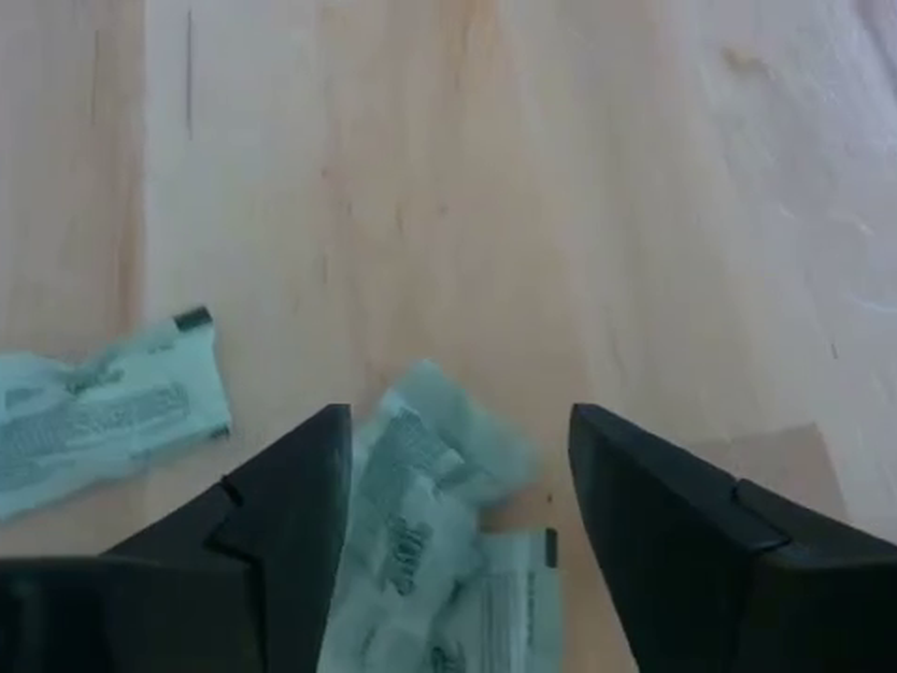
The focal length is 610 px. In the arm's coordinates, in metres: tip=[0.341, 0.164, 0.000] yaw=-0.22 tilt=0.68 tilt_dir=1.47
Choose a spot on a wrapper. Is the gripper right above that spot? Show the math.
Wrapper: pixel (421, 496)
Going straight down, the gripper lands at: (475, 442)
Error right in the picture: about -0.011 m
Error up in the picture: about -0.010 m
Picture right, in the arm's axes = (cos(yaw), sin(yaw)) = (cos(-0.22), sin(-0.22)) = (0.976, -0.218)
Picture up, in the arm's axes = (-sin(yaw), cos(yaw)) = (0.218, 0.976)
Move = error right * picture right + error up * picture up = -0.011 * (0.976, -0.218) + (-0.010) * (0.218, 0.976) = (-0.013, -0.007) m
New position = tip + move = (0.341, 0.164) + (-0.013, -0.007) = (0.328, 0.157) m
Length of the move = sqrt((-0.013)^2 + (-0.007)^2) = 0.015 m
Lined up (within 0.02 m)? 0.015 < 0.02, so yes
